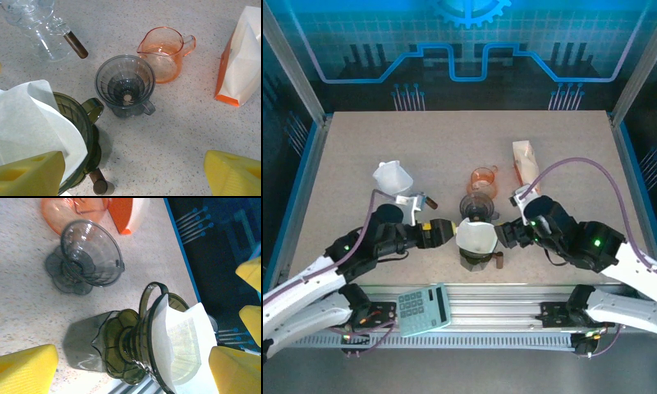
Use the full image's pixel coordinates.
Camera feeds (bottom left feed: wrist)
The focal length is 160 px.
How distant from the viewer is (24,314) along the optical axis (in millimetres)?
222

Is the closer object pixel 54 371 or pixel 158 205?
pixel 54 371

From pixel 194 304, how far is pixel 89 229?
1.736 feet

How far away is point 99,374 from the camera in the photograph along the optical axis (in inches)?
10.92

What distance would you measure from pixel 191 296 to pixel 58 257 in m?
0.530

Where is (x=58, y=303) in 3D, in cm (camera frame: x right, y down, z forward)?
(-11.8, 1.2, 26.0)

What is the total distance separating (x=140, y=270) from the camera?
0.445 m

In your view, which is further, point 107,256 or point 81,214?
point 107,256

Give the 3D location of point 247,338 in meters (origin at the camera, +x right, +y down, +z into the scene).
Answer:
(0.470, 0.173, 0.629)

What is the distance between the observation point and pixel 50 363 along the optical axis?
87mm

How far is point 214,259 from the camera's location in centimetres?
66.5

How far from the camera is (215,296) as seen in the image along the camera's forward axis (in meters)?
0.685

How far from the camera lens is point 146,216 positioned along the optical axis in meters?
0.548

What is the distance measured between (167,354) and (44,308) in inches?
7.89

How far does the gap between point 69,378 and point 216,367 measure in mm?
228

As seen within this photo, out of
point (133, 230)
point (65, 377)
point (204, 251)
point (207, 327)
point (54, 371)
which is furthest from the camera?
point (204, 251)

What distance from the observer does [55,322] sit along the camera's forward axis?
24.9 cm

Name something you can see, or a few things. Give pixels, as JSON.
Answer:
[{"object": "grey glass server", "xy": [81, 341]}]
